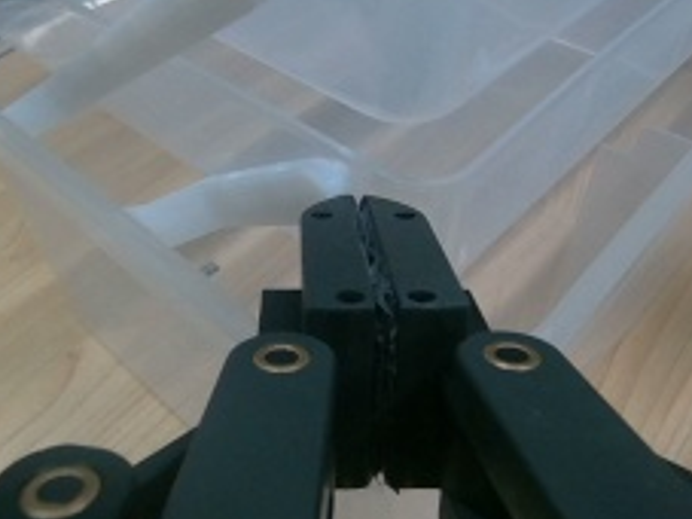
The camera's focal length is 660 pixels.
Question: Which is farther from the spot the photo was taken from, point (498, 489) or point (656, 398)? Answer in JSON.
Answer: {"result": "point (656, 398)"}

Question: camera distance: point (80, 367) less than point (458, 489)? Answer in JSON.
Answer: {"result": false}

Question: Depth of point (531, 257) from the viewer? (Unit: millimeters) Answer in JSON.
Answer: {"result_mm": 263}

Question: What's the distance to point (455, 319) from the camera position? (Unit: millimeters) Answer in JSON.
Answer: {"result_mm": 85}

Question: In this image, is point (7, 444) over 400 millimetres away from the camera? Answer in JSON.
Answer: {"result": false}

